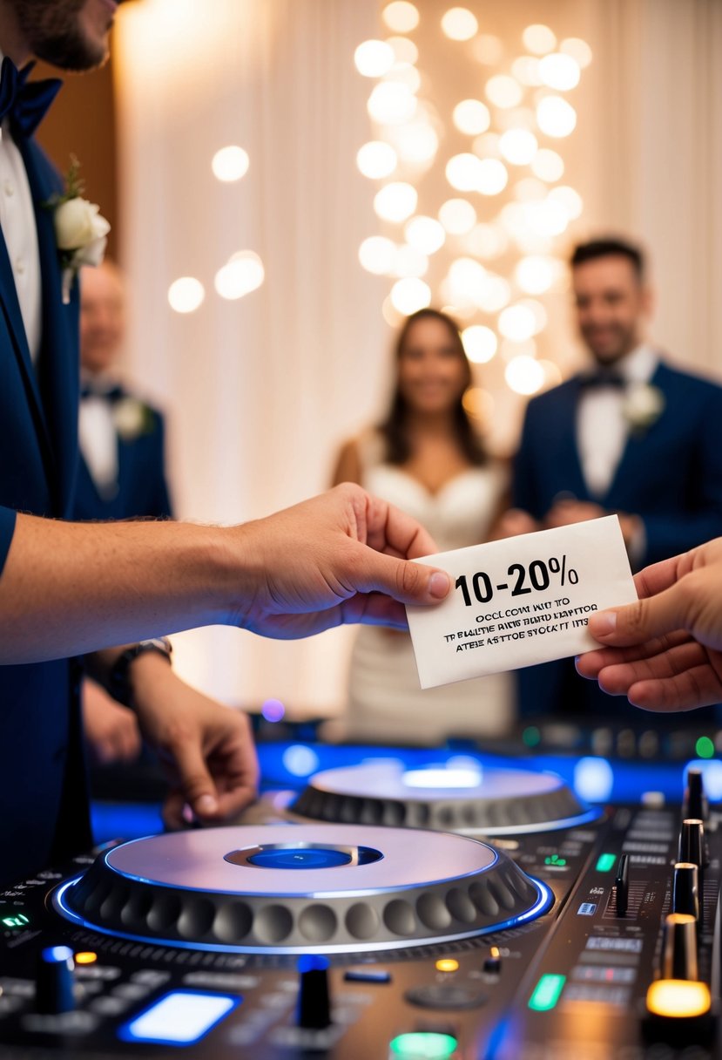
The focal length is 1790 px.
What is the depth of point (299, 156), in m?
4.17
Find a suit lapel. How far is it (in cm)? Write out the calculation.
Location: (57, 335)
Opposite edges: (30, 141), (65, 513)
Apparent size = √((65 − 30)² + (513 − 141)²) = 374 px
Real size ≈ 25.6 cm
Depth = focal length × real size ÷ apparent size = 1790 × 25.6 ÷ 374 = 122.5 cm
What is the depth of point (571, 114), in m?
4.19
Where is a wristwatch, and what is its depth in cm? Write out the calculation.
Location: (124, 667)
Opposite edges: (111, 693), (160, 637)
Apparent size = √((160 − 111)² + (693 − 637)²) = 74 px
Real size ≈ 5.3 cm
Depth = focal length × real size ÷ apparent size = 1790 × 5.3 ÷ 74 = 128.2 cm
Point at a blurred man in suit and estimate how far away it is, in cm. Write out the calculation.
Location: (112, 496)
Opposite edges: (108, 259), (117, 793)
Apparent size = √((117 − 108)² + (793 − 259)²) = 534 px
Real size ≈ 90.9 cm
Depth = focal length × real size ÷ apparent size = 1790 × 90.9 ÷ 534 = 304.7 cm
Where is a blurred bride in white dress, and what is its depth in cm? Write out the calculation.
Location: (455, 519)
Opposite edges: (419, 741), (428, 309)
Apparent size = √((428 − 419)² + (741 − 309)²) = 432 px
Real size ≈ 75.7 cm
Depth = focal length × real size ÷ apparent size = 1790 × 75.7 ÷ 432 = 313.7 cm
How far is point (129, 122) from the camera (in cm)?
427.0
